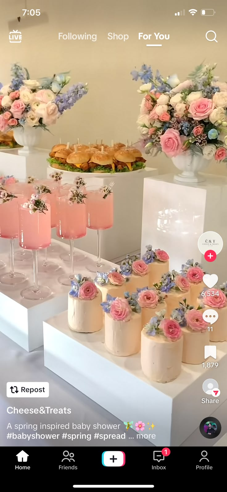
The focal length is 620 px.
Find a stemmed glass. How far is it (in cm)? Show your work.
Position in the image: (35, 239)
Opposite edges: (34, 194), (36, 299)
Size in the image = sqrt((36 - 34)**2 + (299 - 194)**2) = 105 px
Actual size ~ 22.3 cm
Depth = focal length * actual size / size in the image = 620 * 22.3 / 105 = 131.7 cm
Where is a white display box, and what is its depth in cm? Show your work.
Position in the image: (121, 212)
Opposite edges: (116, 261), (118, 173)
Size in the image = sqrt((118 - 116)**2 + (261 - 173)**2) = 88 px
Actual size ~ 26.7 cm
Depth = focal length * actual size / size in the image = 620 * 26.7 / 88 = 188.1 cm
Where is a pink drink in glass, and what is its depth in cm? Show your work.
Position in the image: (34, 229)
Opposite edges: (28, 208), (36, 249)
Size in the image = sqrt((36 - 28)**2 + (249 - 208)**2) = 42 px
Actual size ~ 8.7 cm
Depth = focal length * actual size / size in the image = 620 * 8.7 / 42 = 128.4 cm
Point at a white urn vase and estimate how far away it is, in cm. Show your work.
Position in the image: (190, 167)
Opposite edges: (173, 163), (203, 170)
Size in the image = sqrt((203 - 173)**2 + (170 - 163)**2) = 31 px
Actual size ~ 7.5 cm
Depth = focal length * actual size / size in the image = 620 * 7.5 / 31 = 150.0 cm
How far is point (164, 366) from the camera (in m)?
1.038
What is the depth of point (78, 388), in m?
1.142
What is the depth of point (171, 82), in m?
1.463
